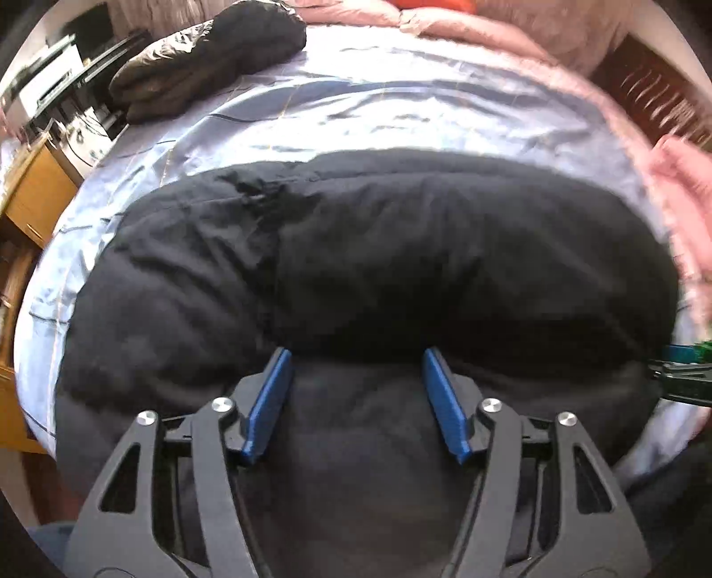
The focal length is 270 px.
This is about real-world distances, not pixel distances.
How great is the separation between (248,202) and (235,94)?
0.426 meters

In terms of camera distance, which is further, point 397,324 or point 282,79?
point 282,79

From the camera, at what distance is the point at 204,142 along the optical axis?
0.311m

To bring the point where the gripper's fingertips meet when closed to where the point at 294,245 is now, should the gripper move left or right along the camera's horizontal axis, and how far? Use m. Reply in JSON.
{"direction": "left", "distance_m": 0.027}

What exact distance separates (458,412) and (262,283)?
9.6cm

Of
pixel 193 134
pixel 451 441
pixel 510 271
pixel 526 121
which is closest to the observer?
pixel 451 441

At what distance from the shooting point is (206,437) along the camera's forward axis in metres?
0.058

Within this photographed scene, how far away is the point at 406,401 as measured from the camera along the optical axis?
0.104m

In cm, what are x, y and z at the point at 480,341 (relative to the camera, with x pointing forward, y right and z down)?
(10.8, 5.4, 2.5)

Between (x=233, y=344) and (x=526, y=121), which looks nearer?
(x=233, y=344)

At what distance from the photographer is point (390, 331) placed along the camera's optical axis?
0.114 meters

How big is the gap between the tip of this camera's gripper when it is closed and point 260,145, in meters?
0.305

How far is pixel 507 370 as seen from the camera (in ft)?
0.348

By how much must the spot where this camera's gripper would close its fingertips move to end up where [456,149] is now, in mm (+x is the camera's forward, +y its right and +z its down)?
(192, 138, -218)

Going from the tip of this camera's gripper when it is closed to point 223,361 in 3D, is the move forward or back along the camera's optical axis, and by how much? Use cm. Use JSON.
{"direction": "back", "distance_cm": 2.4}

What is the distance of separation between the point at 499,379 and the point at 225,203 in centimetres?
16.2

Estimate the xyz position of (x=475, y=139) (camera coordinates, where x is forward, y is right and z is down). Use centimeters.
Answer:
(33.8, 17.9, -21.5)

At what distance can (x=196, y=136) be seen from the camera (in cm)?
30.7

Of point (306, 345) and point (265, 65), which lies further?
point (265, 65)

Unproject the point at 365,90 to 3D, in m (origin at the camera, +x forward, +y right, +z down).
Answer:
(0.379, 0.017, -0.329)

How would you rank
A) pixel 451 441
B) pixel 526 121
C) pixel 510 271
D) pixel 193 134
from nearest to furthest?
pixel 451 441
pixel 510 271
pixel 193 134
pixel 526 121

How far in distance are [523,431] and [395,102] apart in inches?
17.76

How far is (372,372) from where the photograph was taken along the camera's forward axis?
0.114 meters

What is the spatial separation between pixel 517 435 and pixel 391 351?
0.066m

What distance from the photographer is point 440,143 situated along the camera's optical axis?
0.324 meters

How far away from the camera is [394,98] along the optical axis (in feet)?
1.217

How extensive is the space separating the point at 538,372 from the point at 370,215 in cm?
10.6
